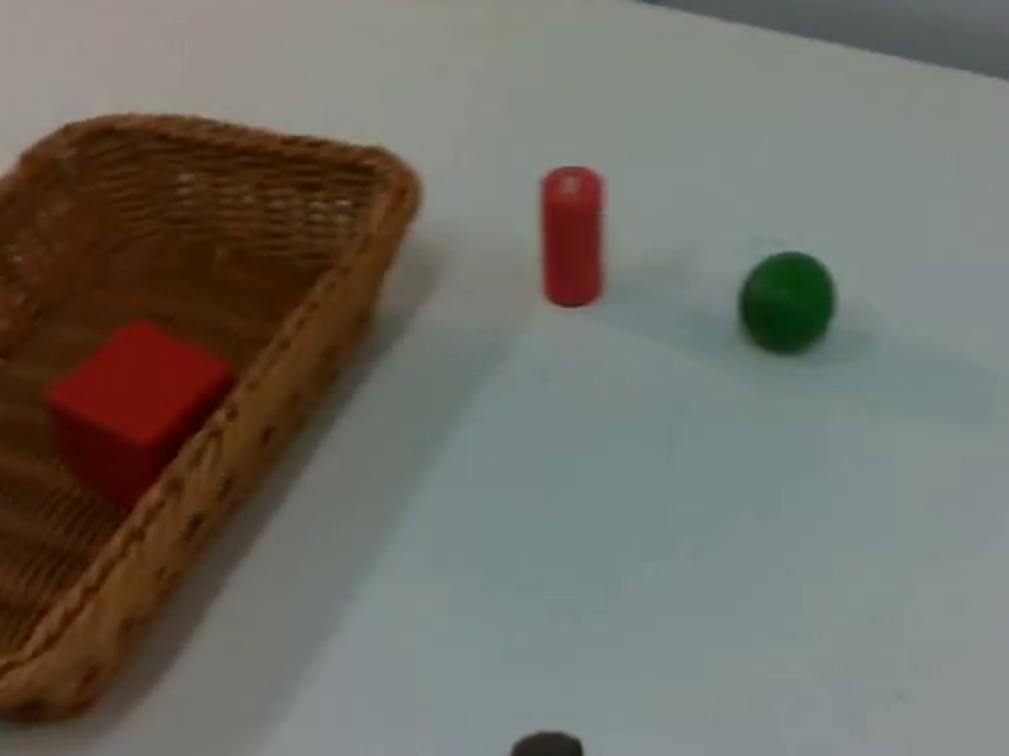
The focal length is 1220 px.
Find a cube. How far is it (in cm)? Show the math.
Location: (139, 401)
Edge pixels: (72, 471), (182, 341)
Size in the image = sqrt((182 - 72)^2 + (471 - 341)^2) = 170 px
Actual size ≈ 6.6 cm
Depth = focal length * actual size / size in the image = 1220 * 6.6 / 170 = 47.4 cm
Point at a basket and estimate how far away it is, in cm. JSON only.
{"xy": [219, 147], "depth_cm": 56.7}
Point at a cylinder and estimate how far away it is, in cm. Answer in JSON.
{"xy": [571, 235], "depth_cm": 54.9}
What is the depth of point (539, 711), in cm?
43.3
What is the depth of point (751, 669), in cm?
44.6
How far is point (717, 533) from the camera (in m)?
0.489
